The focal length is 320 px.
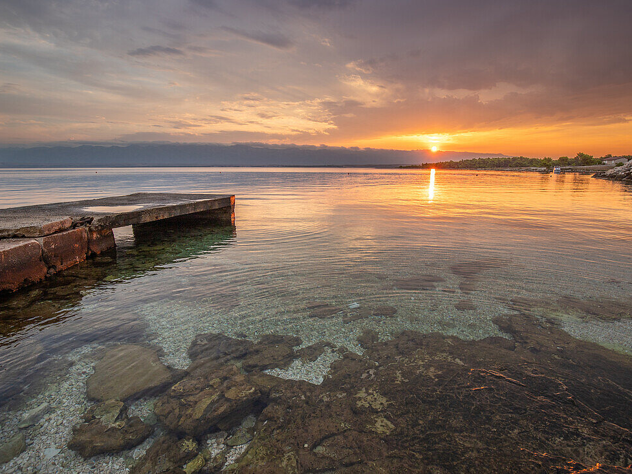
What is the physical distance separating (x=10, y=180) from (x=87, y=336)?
55.8 meters

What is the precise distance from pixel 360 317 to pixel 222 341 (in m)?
1.92

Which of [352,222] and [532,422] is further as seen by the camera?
[352,222]

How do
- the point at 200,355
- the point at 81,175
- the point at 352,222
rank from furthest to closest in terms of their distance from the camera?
the point at 81,175 > the point at 352,222 > the point at 200,355

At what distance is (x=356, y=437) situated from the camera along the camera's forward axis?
2.57 m

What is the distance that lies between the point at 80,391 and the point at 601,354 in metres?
5.59

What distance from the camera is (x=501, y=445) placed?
97.0 inches

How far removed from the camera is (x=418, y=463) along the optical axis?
232 centimetres

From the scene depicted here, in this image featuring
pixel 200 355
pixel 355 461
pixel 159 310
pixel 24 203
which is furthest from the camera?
pixel 24 203

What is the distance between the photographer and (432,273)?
6.47 meters

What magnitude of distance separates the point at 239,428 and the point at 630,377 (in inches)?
152

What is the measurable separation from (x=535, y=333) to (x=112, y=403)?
485 cm

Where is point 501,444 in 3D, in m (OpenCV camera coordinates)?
(1.43, 1.60, 2.47)

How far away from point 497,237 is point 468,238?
0.93m

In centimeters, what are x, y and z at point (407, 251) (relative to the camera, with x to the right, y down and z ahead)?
(230, 38, 810)

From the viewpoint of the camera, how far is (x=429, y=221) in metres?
12.7

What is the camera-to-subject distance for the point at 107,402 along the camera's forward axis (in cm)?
299

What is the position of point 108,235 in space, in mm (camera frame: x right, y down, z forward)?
(-5298, -49, 8226)

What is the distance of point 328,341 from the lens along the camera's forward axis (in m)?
4.02

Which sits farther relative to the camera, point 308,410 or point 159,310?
point 159,310

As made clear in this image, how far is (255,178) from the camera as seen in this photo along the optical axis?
52997 mm

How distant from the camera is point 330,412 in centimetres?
284
